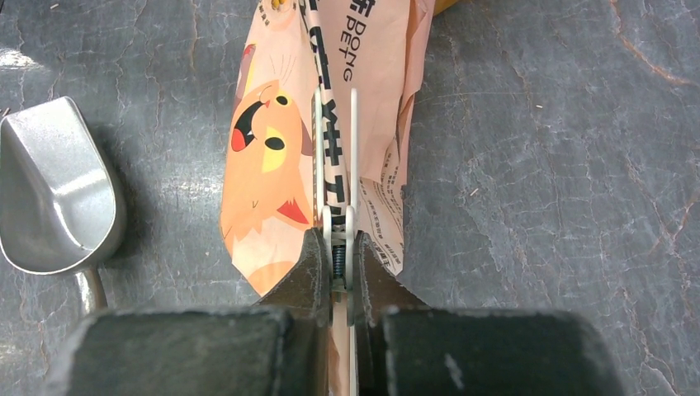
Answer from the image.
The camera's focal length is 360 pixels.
I'd like the distance from the camera to the point at (537, 192). [centimetres] Round it. Number only.
Answer: 31
I need to know which of the point at (475, 252) and the point at (343, 168) is farther from the camera.
Answer: point at (475, 252)
Depth to the point at (423, 118), please. [centimetres] Round it. Number only.
Answer: 32
Is the point at (196, 225) nearer than 10 centimetres to the camera or not? (yes/no)
Answer: no
Find the depth of the point at (153, 21). [centimetres] Round it. Number only.
Answer: 33
Checking: how far is the point at (216, 84) from my camera right now (centimetres)? Round it. Number only.
Answer: 32
The point at (423, 118) is how far from the point at (343, 168) (centimetres)? Round it. Number only.
Answer: 19
